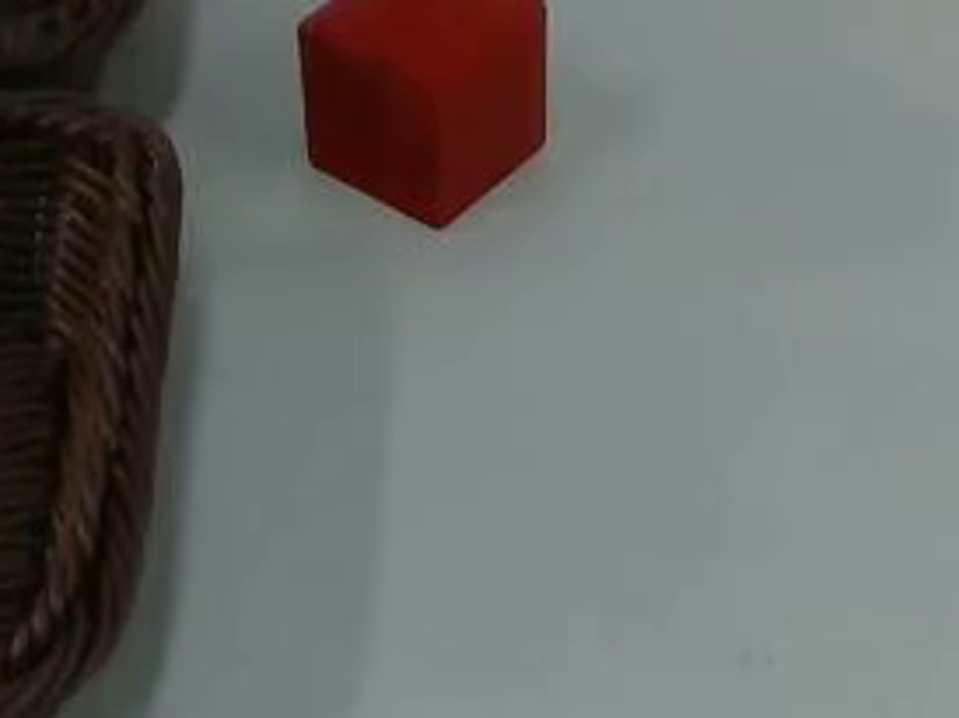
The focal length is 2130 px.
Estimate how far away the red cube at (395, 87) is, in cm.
59.1
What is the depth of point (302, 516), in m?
0.526
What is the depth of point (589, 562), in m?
0.513
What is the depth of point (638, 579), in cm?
50.9
